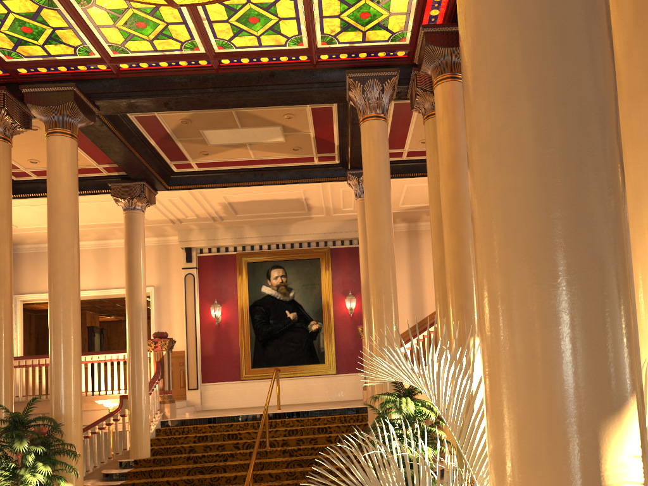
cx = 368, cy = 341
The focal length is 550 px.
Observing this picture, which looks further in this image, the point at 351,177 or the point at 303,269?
the point at 303,269

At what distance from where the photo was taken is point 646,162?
6.88 feet

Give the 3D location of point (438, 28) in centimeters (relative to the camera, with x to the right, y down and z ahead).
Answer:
(74, -342, 603)

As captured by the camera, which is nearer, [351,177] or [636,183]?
[636,183]

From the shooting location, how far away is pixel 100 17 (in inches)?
235

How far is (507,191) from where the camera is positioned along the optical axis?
1194 millimetres

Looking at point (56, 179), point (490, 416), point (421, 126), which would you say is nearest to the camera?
point (490, 416)

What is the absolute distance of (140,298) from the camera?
991 centimetres

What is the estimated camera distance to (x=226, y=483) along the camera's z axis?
9.06m

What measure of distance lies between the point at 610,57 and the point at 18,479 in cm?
653

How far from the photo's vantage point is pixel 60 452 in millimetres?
6053

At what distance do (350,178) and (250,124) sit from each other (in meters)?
2.12

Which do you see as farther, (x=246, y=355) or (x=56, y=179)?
(x=246, y=355)

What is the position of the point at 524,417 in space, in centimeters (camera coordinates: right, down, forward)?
(33, 16, 116)

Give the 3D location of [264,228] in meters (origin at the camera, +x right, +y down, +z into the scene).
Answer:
(-2.78, -2.98, 14.61)

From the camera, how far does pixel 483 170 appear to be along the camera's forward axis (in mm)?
1251

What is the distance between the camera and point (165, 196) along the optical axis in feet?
39.3

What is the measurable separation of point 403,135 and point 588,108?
29.0ft

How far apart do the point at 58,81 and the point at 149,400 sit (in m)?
5.56

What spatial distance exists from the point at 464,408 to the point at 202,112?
7.99 meters

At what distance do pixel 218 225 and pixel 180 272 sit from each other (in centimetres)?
181

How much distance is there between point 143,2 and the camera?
5646 millimetres

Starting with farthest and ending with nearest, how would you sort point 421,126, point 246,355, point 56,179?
1. point 246,355
2. point 421,126
3. point 56,179
